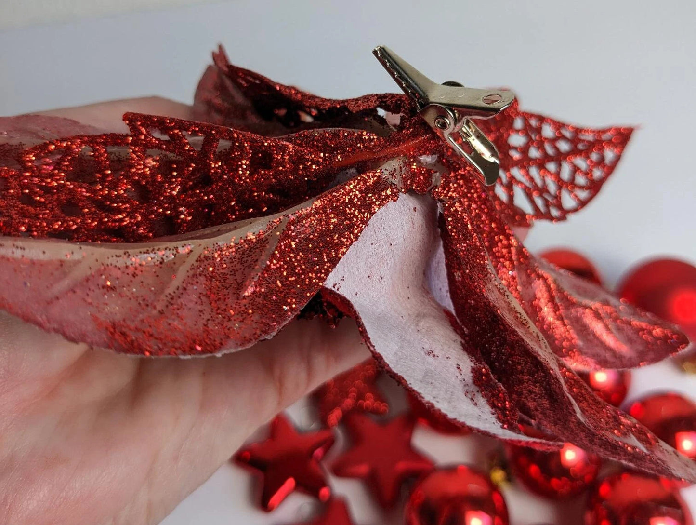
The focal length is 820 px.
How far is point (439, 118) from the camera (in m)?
0.205
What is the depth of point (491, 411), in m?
0.213
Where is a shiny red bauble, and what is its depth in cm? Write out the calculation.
Location: (554, 470)
Opposite edges: (509, 465), (598, 473)
Apparent size = √((598 − 509)² + (473 − 465)²) = 89 px
Real size ≈ 2.9 cm
Distance = focal length × real size / apparent size = 820 × 2.9 / 89 = 26.7 cm
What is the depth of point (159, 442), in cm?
23.2
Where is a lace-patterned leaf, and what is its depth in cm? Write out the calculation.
Location: (285, 104)
Opposite edges: (195, 94), (413, 113)
Apparent size = √((413 − 195)² + (113 − 94)²) = 219 px
Real size ≈ 6.1 cm
Distance = focal length × real size / apparent size = 820 × 6.1 / 219 = 22.8 cm
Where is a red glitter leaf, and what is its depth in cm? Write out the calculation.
Location: (566, 300)
Opposite edges: (441, 191), (648, 363)
Apparent size = √((648 − 441)² + (363 − 191)²) = 269 px
Real size ≈ 7.8 cm
Distance = focal length × real size / apparent size = 820 × 7.8 / 269 = 23.8 cm
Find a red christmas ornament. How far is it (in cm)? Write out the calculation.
Location: (381, 455)
Opposite edges: (345, 418), (404, 480)
Apparent size = √((404 − 345)² + (480 − 418)²) = 86 px
Real size ≈ 2.9 cm
Distance = focal length × real size / apparent size = 820 × 2.9 / 86 = 27.7 cm
